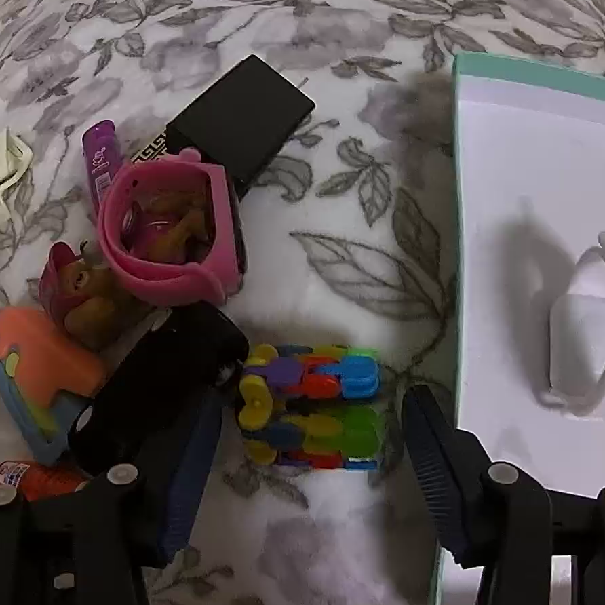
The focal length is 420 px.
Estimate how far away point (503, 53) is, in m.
0.19
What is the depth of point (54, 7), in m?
0.30
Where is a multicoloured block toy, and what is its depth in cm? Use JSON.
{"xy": [303, 414], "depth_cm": 11.7}
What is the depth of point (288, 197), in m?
0.18
